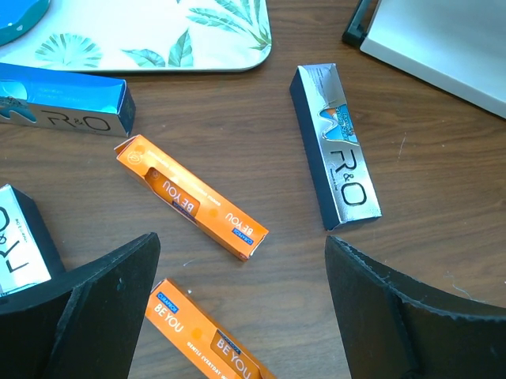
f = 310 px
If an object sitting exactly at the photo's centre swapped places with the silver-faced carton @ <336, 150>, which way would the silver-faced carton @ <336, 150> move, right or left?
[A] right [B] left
B
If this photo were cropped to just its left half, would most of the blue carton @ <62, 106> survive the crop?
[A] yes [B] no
A
